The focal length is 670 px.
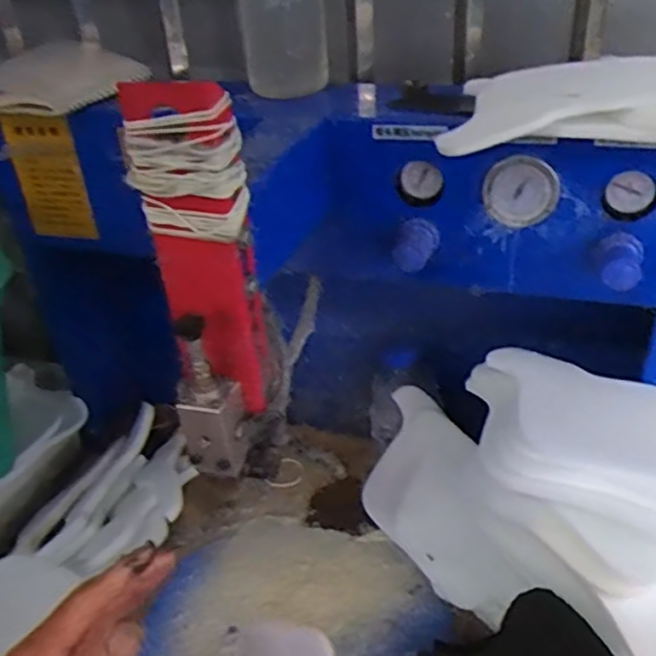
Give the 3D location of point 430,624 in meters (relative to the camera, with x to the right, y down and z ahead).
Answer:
(0.099, 0.285, 0.641)

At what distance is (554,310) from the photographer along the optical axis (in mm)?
689

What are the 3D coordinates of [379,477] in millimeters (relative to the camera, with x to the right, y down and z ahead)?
(55, 160, 713)

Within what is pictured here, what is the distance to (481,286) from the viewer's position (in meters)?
0.58

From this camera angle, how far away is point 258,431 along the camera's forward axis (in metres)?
0.47

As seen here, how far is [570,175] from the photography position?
0.52m

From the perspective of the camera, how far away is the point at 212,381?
45.4cm

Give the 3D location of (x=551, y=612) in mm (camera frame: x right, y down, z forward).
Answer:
(187, 237, 557)

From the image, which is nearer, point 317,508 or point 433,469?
point 433,469

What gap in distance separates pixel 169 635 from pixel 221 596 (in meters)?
0.06

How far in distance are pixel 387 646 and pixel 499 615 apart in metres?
0.11

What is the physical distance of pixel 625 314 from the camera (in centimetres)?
66.6

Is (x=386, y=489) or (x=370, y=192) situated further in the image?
(x=386, y=489)

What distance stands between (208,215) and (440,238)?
24.0 cm

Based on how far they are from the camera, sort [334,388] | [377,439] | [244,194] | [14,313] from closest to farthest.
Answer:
[244,194] → [377,439] → [334,388] → [14,313]

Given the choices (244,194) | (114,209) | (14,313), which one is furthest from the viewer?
(14,313)

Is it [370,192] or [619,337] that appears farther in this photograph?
[619,337]

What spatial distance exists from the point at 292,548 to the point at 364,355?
23.4 centimetres

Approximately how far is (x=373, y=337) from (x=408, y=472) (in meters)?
0.17

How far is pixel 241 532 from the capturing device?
752mm

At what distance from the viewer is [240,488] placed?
2.623 feet

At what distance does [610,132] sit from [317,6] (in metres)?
0.27

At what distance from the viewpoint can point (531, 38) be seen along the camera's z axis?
69.2cm
